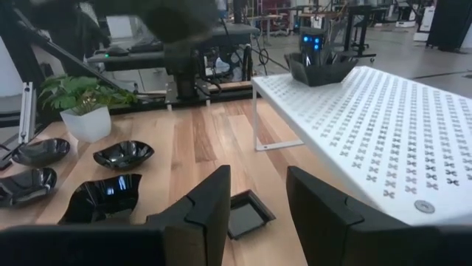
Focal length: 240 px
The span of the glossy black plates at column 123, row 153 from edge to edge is nine centimetres.
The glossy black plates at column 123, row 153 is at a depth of forty-four centimetres.
